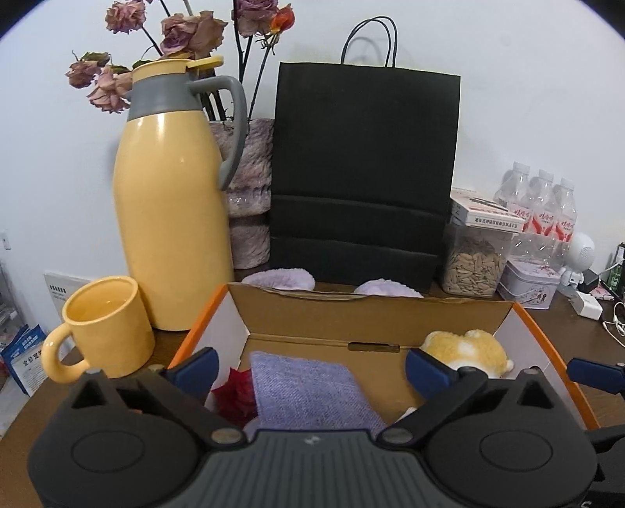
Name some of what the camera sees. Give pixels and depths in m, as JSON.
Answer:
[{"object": "orange-edged box", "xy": [371, 313], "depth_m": 0.292}]

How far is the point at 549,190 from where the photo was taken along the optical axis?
0.384m

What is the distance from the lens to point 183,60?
0.211 metres

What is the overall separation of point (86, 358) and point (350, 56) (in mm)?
563

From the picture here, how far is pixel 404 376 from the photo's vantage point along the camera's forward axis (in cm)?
27.6

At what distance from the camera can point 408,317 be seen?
29.0 centimetres

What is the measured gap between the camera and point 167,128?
235mm

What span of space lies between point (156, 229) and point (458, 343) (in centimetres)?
30.7

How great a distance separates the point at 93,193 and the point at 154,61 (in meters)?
0.537

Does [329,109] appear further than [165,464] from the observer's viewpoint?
Yes

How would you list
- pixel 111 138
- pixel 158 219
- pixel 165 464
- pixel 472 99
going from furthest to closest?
pixel 111 138, pixel 472 99, pixel 158 219, pixel 165 464

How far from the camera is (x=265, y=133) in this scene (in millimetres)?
371

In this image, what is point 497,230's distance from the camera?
1.121ft

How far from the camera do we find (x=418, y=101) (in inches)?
11.95

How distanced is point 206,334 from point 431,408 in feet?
0.667

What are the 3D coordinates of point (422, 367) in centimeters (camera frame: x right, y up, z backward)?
(5.0, -3.9, -12.2)

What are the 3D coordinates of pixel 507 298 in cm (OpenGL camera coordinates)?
(31.9, -2.7, -40.0)

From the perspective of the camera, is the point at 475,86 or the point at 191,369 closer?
the point at 191,369
